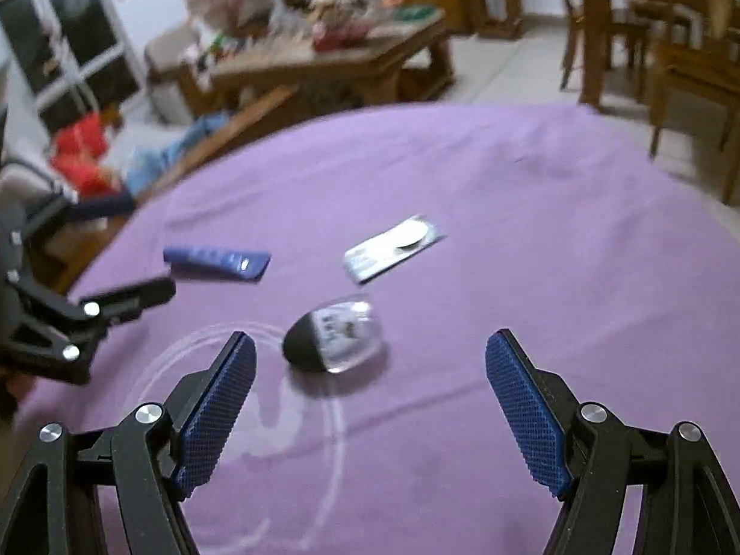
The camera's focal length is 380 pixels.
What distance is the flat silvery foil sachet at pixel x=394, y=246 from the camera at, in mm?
About 228 millimetres.
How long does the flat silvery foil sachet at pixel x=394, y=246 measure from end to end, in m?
0.061 metres end to end.
